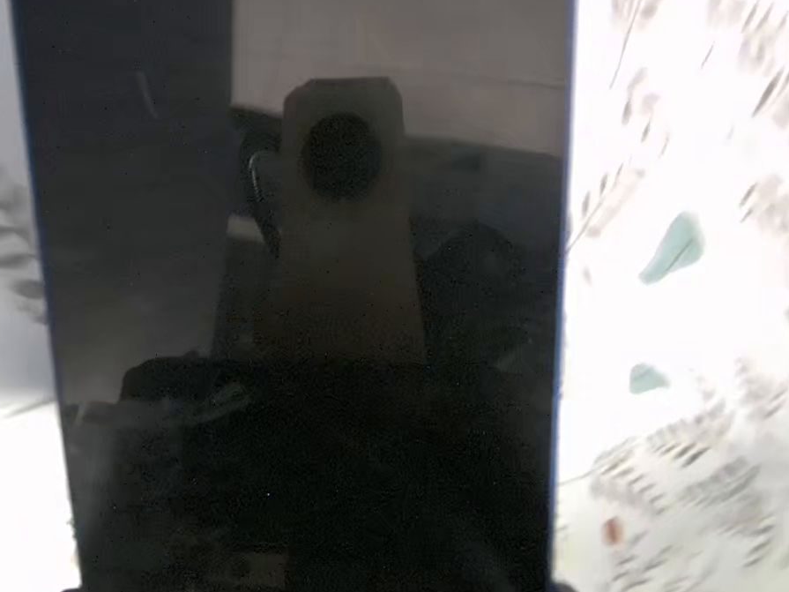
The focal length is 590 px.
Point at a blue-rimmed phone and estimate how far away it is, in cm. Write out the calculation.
Pixel: (289, 211)
Edge pixels: (46, 288), (558, 288)
Apparent size = 558 - 46 = 512 px
True size ≈ 6.4 cm
Depth = focal length * true size / apparent size = 590 * 6.4 / 512 = 7.4 cm
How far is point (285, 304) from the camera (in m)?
0.075
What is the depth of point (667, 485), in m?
0.199
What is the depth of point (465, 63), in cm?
6.8
